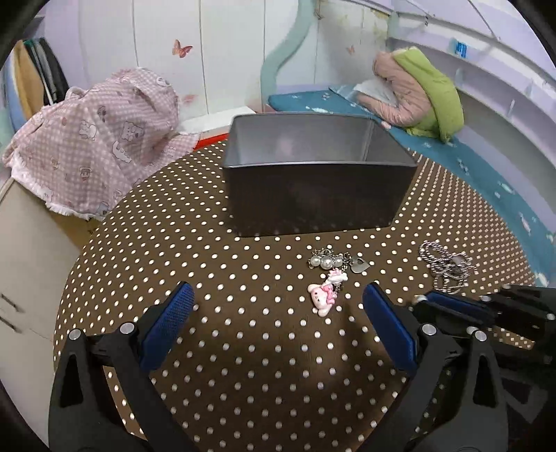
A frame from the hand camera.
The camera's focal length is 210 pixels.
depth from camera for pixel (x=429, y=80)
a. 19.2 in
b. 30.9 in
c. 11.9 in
b. 30.9 in
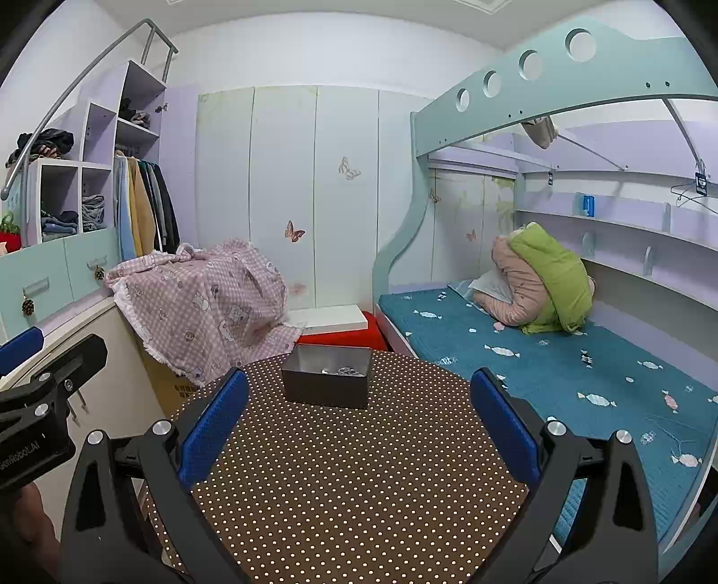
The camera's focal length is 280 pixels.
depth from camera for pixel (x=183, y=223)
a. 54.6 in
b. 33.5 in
a. 54.6 in
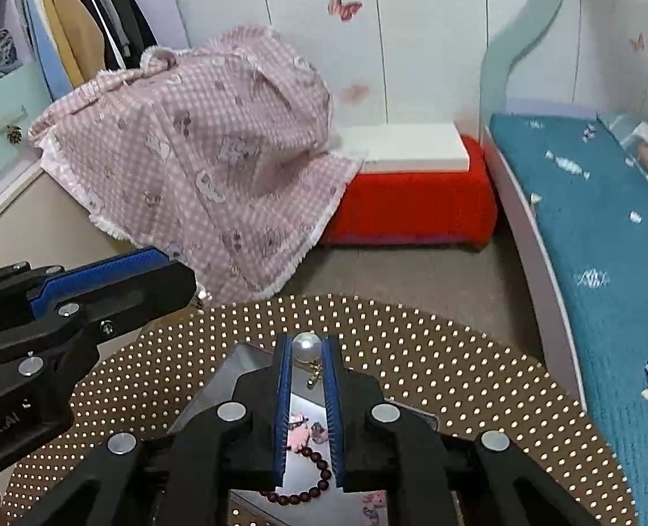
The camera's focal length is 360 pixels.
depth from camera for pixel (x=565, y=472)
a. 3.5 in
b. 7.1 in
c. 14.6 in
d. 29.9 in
b. 7.1 in
